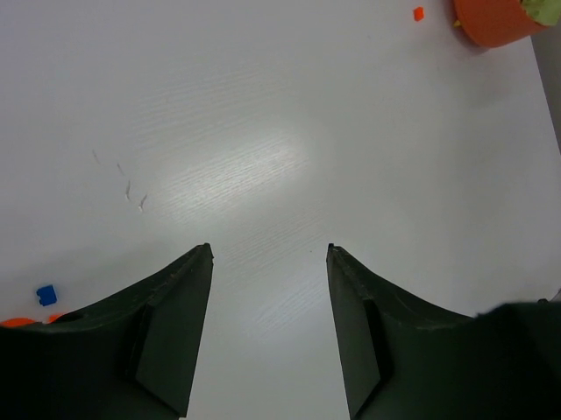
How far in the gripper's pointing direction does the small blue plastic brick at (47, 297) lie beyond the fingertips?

about 5.0 centimeters

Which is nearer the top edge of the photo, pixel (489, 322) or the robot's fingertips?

the robot's fingertips

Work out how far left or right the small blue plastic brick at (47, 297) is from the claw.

left 19.5 centimeters

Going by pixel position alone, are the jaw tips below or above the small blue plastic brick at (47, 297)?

above

